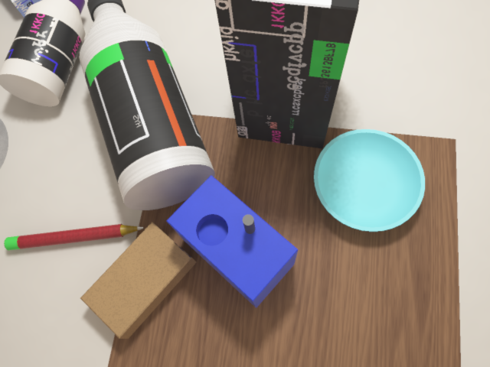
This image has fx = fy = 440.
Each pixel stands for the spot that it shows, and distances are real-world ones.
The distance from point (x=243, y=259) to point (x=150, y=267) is 3.1 inches.
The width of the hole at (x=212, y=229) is 0.8 inches.
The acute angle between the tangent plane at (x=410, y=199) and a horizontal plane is 52 deg.
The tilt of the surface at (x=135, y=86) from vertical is 83 deg.
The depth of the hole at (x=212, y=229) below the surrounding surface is 0.4 inches.
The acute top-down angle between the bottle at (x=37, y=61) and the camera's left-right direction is 78 deg.
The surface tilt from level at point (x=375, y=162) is 3 deg.
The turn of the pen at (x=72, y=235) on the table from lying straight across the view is 6 deg.
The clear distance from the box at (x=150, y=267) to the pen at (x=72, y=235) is 0.3 inches.
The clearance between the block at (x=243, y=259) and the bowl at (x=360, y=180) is 1.7 inches.
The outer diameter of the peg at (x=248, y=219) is 0.3 inches.
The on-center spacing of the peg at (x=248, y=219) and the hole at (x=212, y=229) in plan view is 1.0 inches.
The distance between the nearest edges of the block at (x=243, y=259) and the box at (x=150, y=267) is 0.2 inches.
